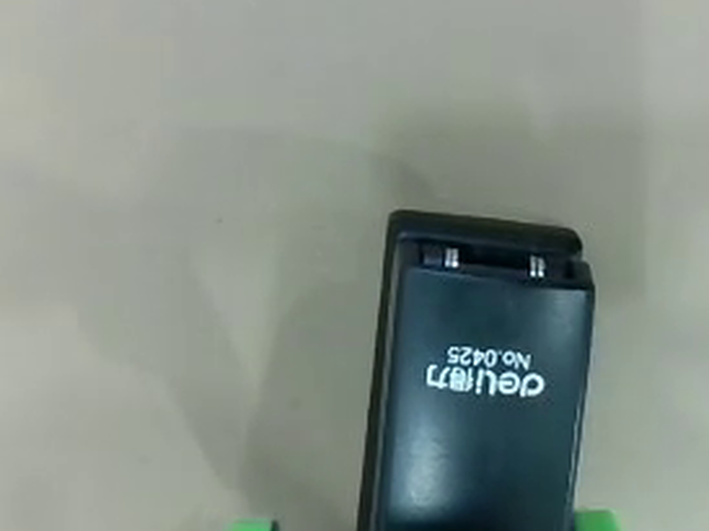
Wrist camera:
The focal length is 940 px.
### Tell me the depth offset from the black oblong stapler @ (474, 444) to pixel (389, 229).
1.1 in.

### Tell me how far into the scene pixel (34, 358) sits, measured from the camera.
6.7 in.

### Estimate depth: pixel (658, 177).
6.0 in.

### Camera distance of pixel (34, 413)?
6.8 in.

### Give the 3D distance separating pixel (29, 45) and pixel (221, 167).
1.6 in.

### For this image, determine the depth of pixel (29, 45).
6.1 in.

